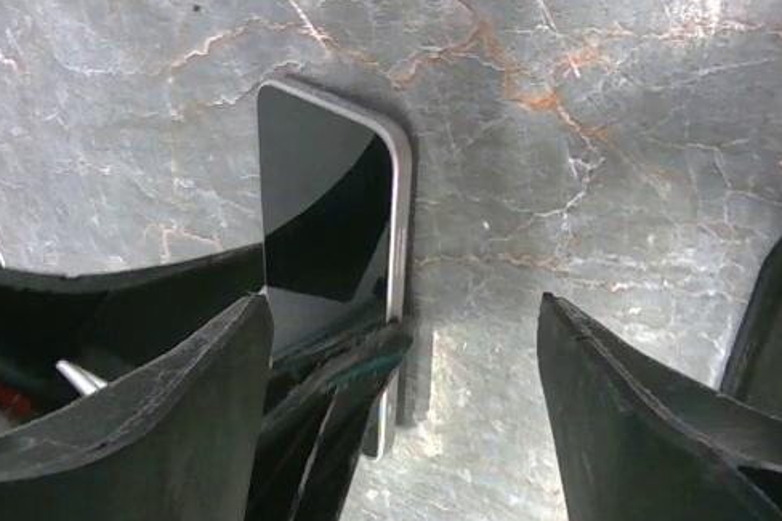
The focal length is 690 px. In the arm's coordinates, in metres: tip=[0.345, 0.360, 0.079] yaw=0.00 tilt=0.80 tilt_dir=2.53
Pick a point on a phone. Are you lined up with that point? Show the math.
Phone: at (337, 162)
Going straight down, the gripper lands at: (553, 210)
Offset right in the image ≈ -0.080 m
Offset up in the image ≈ -0.004 m
Image right, in the arm's axes = (cos(yaw), sin(yaw)) = (cos(0.00), sin(0.00)) = (1.000, 0.000)
Image up, in the arm's axes = (-sin(yaw), cos(yaw)) = (0.000, 1.000)
Move = offset right * image right + offset up * image up = -0.080 * (1.000, 0.000) + (-0.004) * (0.000, 1.000) = (-0.080, -0.004) m
Goal = tip + move = (0.345, 0.360) + (-0.080, -0.004) = (0.265, 0.356) m
Distance to move = sqrt((-0.080)^2 + (-0.004)^2) = 0.080 m
Lined up (within 0.02 m)? 0.080 >= 0.02, so no
